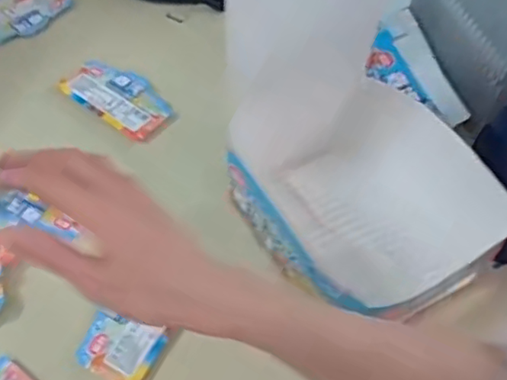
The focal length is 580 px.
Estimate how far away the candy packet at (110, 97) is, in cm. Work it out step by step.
Edge pixels: (79, 69), (164, 127)
True span ≈ 12.4 cm
Span in pixels = sqrt((164 - 79)^2 + (127 - 69)^2) = 103 px
Depth = focal length * true span / span in pixels = 580 * 12.4 / 103 = 69.8 cm
